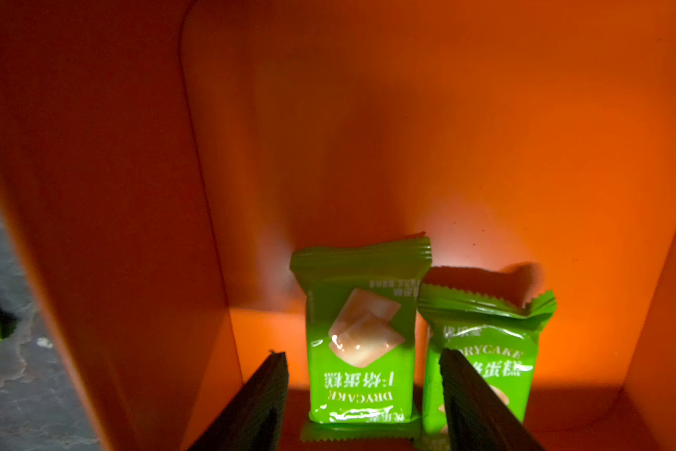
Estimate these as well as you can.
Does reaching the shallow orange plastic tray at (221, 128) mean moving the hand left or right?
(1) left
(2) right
1
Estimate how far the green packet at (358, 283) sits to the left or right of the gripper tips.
left 0.3 centimeters
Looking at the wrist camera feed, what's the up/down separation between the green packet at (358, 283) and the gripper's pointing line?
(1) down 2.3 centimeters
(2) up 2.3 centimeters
2
